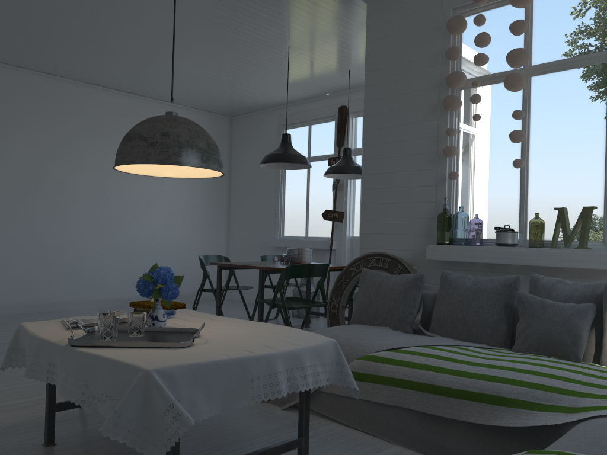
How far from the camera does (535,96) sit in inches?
165

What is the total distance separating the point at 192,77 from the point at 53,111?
7.38 ft

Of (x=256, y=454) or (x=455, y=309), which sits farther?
(x=455, y=309)

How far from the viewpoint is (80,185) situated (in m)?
8.51

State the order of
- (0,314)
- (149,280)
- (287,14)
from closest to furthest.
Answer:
(149,280) → (287,14) → (0,314)

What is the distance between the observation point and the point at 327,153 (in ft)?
29.2

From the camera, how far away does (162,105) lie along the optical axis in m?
9.53

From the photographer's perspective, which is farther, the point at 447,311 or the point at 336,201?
the point at 336,201

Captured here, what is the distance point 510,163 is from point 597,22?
118cm

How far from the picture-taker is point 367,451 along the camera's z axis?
309cm

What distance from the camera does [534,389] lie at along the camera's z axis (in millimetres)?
2762

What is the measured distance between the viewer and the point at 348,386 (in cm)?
272

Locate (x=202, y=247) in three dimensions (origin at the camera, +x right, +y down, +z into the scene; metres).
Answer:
(-1.96, 0.21, 10.21)

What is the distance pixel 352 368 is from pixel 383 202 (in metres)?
2.08

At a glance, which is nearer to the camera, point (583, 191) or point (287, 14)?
point (583, 191)

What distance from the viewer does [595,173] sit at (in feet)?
12.7

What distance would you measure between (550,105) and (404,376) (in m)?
2.46

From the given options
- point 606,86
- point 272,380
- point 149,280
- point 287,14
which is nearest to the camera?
point 272,380

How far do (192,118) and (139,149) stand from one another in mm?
7681

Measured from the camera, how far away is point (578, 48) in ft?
13.0

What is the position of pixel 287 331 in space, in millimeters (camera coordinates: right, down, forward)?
(-88, 532, 2957)

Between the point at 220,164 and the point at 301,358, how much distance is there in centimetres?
113

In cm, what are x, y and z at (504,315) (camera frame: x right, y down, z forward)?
(141, 55, 369)
